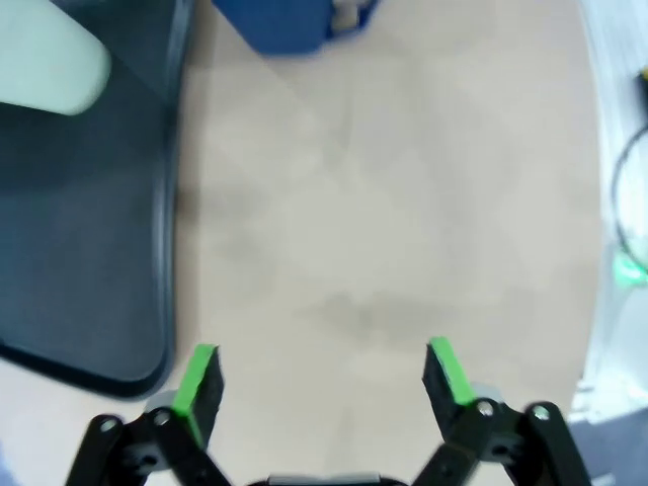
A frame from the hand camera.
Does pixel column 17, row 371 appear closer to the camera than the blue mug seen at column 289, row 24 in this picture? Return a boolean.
false
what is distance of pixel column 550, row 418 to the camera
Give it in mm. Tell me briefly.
81 mm, roughly.
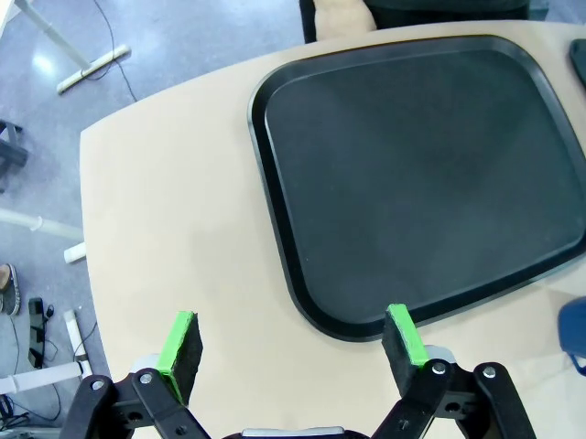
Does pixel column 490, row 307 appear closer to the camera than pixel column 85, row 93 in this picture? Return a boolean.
true
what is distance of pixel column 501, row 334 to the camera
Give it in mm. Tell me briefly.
251 mm, roughly.
